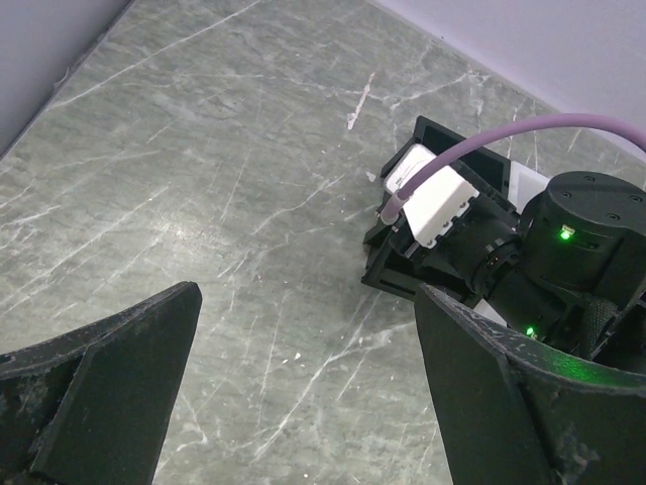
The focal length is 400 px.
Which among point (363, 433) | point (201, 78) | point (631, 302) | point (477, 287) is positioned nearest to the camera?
point (631, 302)

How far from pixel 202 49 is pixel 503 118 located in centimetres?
42.3

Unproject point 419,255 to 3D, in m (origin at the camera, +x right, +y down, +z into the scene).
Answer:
(0.081, 0.008, 0.331)

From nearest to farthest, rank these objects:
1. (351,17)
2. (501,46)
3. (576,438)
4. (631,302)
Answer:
(576,438) < (631,302) < (351,17) < (501,46)

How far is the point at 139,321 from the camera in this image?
4.26 inches

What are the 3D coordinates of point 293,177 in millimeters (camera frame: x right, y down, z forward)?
(-31, -74, 433)

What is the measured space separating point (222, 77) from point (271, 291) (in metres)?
0.250

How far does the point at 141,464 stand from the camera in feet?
0.364

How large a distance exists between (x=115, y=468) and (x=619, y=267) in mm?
256

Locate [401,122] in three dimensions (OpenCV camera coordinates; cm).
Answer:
(10.2, -15.8, 50.8)

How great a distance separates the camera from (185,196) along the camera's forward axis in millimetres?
388

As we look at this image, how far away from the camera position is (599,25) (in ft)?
1.684

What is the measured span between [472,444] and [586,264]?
0.179m

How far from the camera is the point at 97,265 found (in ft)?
1.129

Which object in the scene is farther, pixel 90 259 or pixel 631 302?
pixel 90 259

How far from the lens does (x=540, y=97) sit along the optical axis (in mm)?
619

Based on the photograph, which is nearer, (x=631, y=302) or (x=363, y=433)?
(x=631, y=302)

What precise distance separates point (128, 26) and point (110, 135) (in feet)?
0.454

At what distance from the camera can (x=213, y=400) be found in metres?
0.340

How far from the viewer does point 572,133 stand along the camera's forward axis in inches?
24.34

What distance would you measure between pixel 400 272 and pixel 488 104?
1.124 feet

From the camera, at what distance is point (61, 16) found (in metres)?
0.366

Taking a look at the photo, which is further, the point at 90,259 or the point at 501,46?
the point at 501,46
